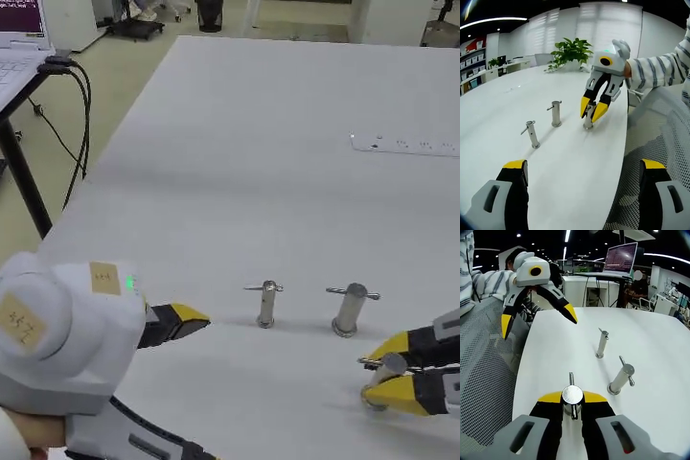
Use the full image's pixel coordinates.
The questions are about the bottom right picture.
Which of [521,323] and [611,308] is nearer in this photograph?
[521,323]

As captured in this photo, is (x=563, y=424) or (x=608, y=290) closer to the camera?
(x=563, y=424)

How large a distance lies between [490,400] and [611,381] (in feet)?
0.806

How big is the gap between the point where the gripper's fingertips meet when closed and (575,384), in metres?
0.050

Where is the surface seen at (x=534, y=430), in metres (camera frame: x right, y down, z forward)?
(-0.023, 0.052, 0.041)

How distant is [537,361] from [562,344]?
0.075m

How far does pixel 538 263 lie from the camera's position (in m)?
0.146

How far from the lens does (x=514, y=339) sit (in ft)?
0.813

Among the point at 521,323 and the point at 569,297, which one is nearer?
the point at 521,323

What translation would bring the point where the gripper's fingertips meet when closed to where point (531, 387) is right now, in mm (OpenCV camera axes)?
(-72, 13, 37)

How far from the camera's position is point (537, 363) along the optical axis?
0.205m

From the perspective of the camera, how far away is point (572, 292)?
180.3cm

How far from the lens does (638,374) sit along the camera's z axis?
0.184 metres

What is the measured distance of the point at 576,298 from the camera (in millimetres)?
1892

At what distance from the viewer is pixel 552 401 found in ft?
0.280

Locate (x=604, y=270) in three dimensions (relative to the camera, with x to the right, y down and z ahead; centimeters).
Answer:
(24.1, -57.2, 59.8)

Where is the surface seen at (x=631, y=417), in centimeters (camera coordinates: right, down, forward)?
(9.8, 12.0, 11.9)

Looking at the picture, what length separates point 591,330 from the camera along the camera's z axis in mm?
303

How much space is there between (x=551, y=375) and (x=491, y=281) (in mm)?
321

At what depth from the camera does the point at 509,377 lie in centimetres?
19.1

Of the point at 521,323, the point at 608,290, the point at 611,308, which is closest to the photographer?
the point at 521,323

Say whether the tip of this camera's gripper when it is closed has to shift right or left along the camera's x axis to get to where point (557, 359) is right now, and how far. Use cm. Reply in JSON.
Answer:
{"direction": "left", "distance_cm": 3.3}

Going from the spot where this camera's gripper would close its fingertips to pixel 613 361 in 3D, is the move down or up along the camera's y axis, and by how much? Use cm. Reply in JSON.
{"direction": "up", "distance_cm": 3.0}

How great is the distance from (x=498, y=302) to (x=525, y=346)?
16.0 cm

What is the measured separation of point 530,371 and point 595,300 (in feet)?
8.677

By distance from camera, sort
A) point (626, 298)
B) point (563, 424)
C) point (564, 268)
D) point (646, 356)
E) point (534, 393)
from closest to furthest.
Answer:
point (563, 424)
point (534, 393)
point (646, 356)
point (626, 298)
point (564, 268)

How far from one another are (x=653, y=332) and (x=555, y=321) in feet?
1.280
